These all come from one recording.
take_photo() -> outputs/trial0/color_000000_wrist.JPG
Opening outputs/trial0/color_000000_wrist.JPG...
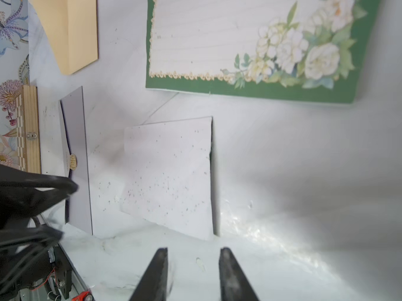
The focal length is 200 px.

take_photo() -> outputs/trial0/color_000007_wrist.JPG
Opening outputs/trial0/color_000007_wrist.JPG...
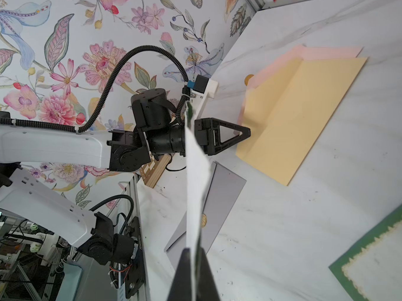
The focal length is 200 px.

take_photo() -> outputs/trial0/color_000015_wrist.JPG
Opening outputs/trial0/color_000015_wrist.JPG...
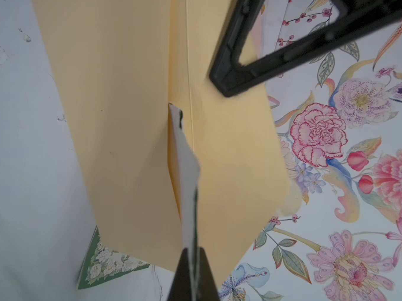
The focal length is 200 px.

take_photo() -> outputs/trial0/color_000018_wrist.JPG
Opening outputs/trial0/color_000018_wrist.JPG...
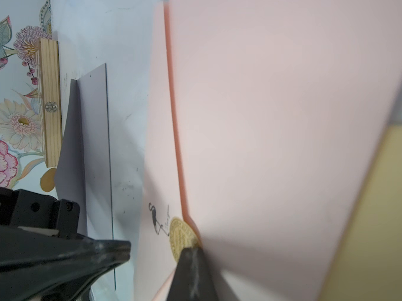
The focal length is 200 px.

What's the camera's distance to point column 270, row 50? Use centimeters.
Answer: 6.1 cm
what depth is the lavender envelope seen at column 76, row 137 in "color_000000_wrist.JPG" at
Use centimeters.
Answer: 31.9 cm
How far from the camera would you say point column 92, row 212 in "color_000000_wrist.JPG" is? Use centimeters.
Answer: 30.0 cm
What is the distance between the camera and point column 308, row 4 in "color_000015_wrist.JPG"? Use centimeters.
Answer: 60.7 cm
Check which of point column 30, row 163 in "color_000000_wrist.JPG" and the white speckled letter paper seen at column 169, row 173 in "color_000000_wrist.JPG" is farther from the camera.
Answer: Point column 30, row 163 in "color_000000_wrist.JPG"
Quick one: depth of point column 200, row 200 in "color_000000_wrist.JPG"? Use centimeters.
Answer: 15.9 cm
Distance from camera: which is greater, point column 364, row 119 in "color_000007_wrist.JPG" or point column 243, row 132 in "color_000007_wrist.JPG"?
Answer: Point column 243, row 132 in "color_000007_wrist.JPG"
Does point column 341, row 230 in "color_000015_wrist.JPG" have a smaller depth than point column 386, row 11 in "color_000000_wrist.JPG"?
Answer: No
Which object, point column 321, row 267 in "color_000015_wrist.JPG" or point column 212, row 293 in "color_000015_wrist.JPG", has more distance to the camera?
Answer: Point column 321, row 267 in "color_000015_wrist.JPG"
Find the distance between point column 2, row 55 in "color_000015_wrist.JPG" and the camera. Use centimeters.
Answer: 14.6 cm
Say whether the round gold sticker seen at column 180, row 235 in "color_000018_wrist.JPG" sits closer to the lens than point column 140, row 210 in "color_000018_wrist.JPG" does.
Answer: Yes
